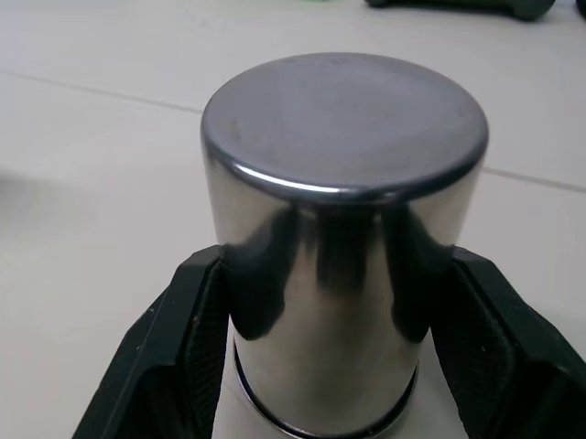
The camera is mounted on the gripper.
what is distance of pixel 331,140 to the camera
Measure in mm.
65
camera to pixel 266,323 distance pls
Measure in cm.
7.3
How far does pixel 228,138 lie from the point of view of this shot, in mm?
63
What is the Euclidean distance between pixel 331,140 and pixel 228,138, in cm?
1.8
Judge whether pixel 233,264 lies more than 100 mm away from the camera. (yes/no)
no
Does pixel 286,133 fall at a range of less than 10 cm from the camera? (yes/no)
yes
